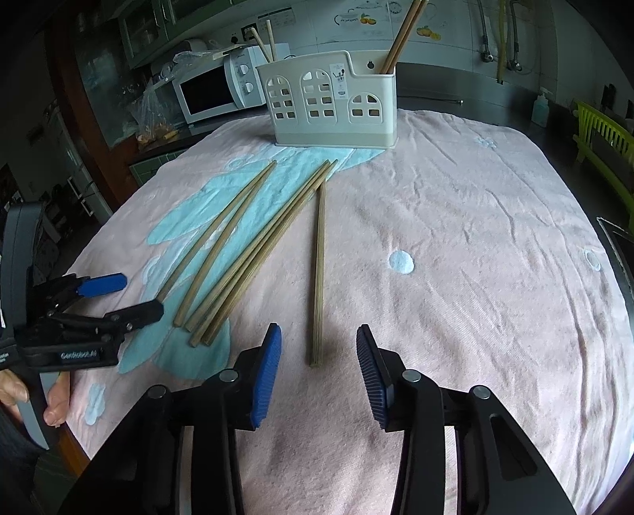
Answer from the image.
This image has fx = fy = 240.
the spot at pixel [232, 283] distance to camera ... 17.8 centimeters
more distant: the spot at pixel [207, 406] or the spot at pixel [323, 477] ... the spot at pixel [323, 477]
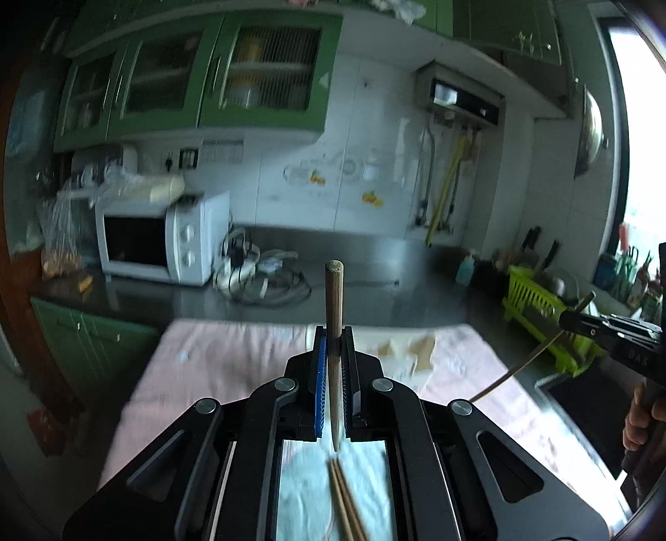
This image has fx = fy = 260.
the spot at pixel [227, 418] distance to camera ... 6.5 centimeters
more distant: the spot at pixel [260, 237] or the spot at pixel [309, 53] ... the spot at pixel [260, 237]
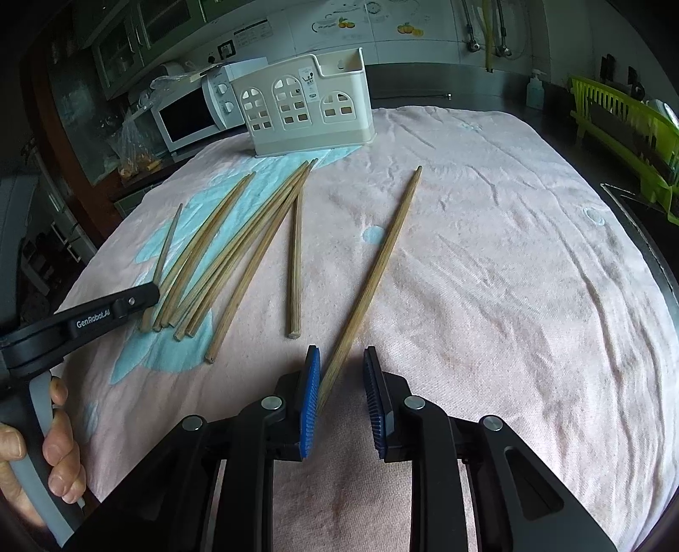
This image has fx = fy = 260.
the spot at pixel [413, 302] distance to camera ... 14.3 centimeters
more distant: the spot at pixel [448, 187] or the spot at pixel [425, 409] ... the spot at pixel [448, 187]
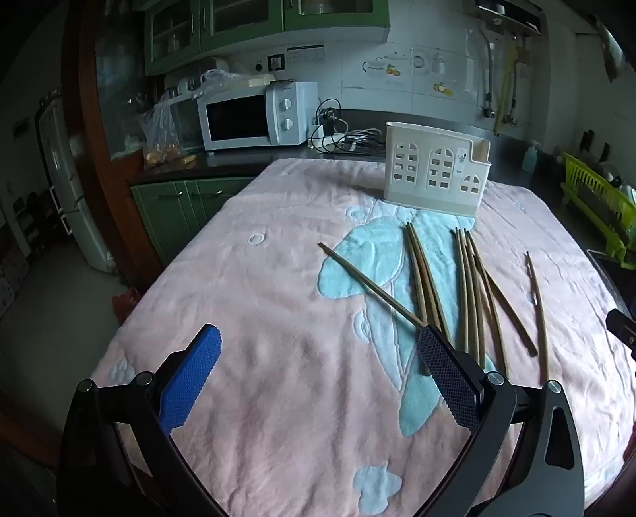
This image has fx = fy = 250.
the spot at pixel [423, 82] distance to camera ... 83.4 centimeters
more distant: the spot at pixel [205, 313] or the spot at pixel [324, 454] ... the spot at pixel [205, 313]
